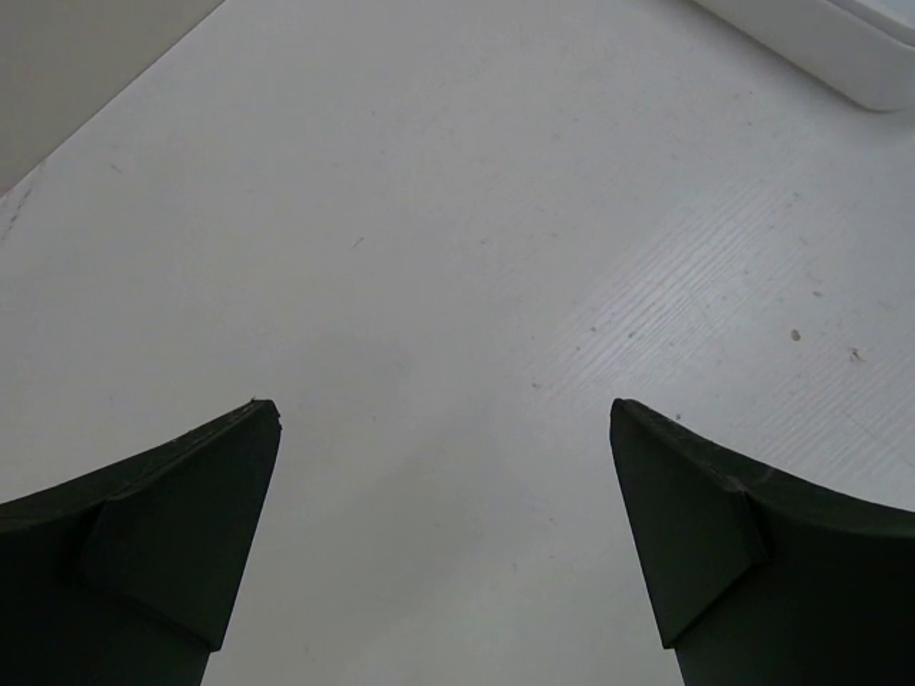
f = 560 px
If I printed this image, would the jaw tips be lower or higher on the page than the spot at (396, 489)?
In the image, the jaw tips appear higher than the spot at (396, 489).
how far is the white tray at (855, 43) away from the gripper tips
Around 294 millimeters to the white tray at (855, 43).
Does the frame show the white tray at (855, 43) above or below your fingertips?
In the frame, the white tray at (855, 43) is above the fingertips.
